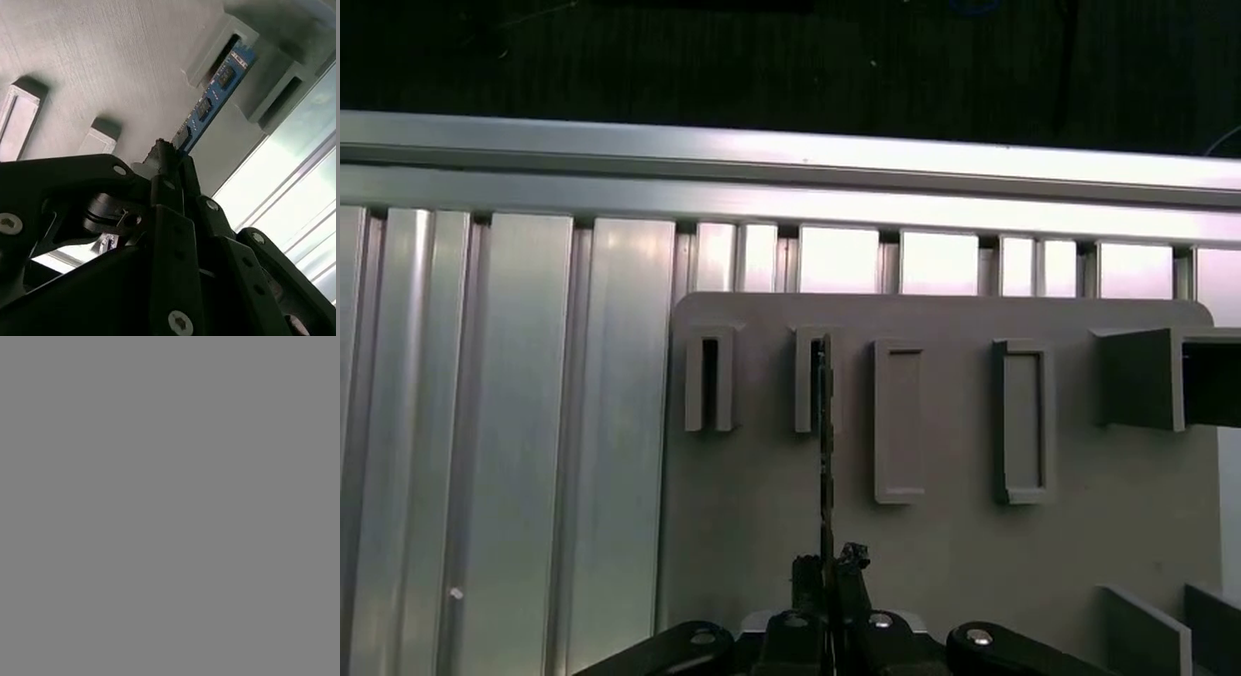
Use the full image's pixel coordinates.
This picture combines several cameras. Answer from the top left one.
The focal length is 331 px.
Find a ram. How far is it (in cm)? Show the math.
Location: (213, 93)
Endpoints: (181, 150), (247, 47)
Size in pixels = sqrt((247 - 181)^2 + (150 - 47)^2) = 122 px
Real size ≈ 5.3 cm
Distance from the camera = focal length * real size / size in pixels = 331 * 5.3 / 122 = 14.4 cm
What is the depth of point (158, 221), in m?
0.095
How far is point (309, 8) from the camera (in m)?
0.149
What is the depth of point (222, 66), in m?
0.145
